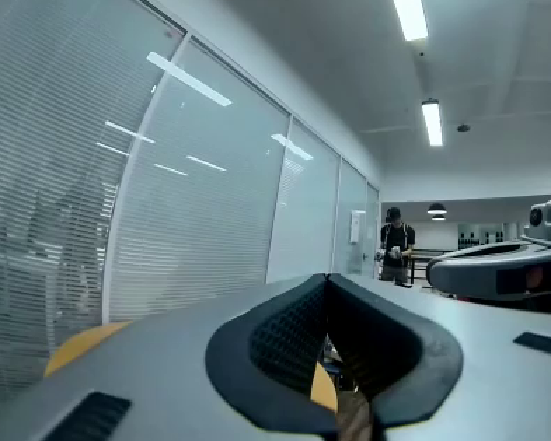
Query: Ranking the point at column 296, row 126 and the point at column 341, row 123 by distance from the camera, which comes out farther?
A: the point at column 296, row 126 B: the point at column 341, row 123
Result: B
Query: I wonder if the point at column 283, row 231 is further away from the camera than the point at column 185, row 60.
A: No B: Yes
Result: B
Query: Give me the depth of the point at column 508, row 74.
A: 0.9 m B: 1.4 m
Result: B
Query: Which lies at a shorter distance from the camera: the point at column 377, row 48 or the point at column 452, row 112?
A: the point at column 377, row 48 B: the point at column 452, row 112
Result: A
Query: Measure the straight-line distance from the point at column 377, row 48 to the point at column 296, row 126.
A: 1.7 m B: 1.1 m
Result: A
